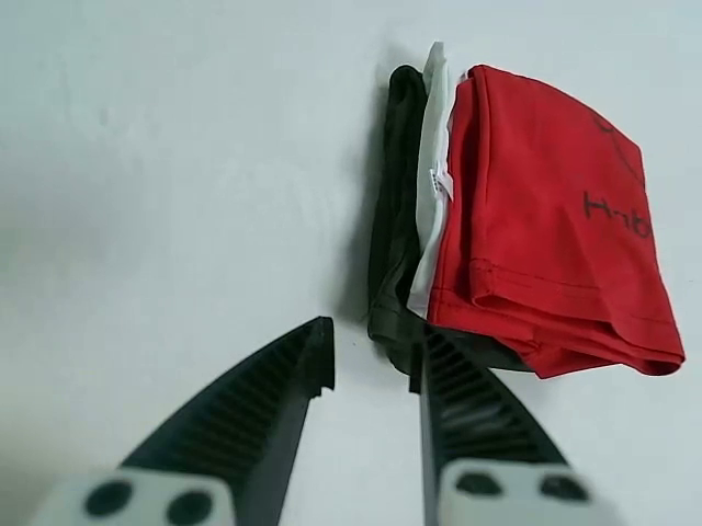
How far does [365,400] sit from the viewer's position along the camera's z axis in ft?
0.91

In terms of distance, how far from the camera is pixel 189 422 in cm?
9.3

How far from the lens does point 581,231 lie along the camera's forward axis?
26.7 centimetres

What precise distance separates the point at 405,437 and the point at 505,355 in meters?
0.07

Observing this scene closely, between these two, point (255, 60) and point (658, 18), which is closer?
point (255, 60)

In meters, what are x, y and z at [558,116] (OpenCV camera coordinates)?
(0.117, -0.087, 0.296)

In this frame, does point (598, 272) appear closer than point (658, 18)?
Yes

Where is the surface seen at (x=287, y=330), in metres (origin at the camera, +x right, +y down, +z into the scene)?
(-0.041, 0.037, 0.271)

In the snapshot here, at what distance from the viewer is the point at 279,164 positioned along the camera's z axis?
284 mm

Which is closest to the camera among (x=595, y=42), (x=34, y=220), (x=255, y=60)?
(x=34, y=220)

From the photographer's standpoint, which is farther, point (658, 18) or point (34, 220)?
point (658, 18)

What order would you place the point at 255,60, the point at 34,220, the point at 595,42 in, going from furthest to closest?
the point at 595,42
the point at 255,60
the point at 34,220

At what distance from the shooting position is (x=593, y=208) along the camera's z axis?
0.920 ft

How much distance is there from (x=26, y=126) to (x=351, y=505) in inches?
10.07

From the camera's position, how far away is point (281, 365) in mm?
113

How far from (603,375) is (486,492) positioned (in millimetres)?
302

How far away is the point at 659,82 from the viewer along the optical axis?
39.9 centimetres

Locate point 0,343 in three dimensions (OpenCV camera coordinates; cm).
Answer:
(-16.6, 3.7, 22.7)

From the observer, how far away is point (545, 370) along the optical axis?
0.917 ft

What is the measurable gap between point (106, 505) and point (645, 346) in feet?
0.86

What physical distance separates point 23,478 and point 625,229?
1.092ft

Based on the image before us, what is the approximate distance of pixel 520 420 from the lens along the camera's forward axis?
0.307 feet

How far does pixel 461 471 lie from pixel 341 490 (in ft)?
0.69
